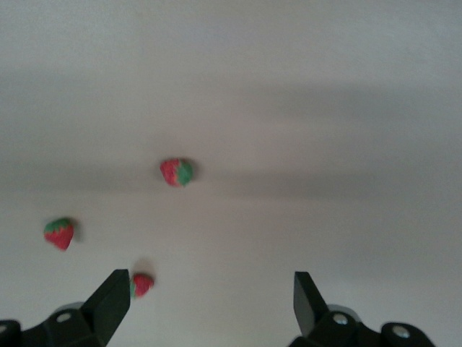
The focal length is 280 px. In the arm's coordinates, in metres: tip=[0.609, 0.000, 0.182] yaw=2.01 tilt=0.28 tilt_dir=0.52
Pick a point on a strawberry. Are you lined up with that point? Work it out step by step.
Strawberry: at (58, 233)
Going straight down, the gripper lands at: (218, 166)
Error right in the picture ≈ -0.197 m
Error up in the picture ≈ -0.075 m
Picture right, in the arm's axes = (cos(yaw), sin(yaw)) = (cos(2.01), sin(2.01)) = (-0.425, 0.905)
Picture up, in the arm's axes = (-sin(yaw), cos(yaw)) = (-0.905, -0.425)
Move = error right * picture right + error up * picture up = -0.197 * (-0.425, 0.905) + (-0.075) * (-0.905, -0.425) = (0.152, -0.146) m
New position = tip + move = (0.609, 0.000) + (0.152, -0.146) = (0.761, -0.146) m
Length of the move = sqrt(0.152^2 + (-0.146)^2) = 0.211 m
Lined up (within 0.02 m)? 0.211 >= 0.02, so no
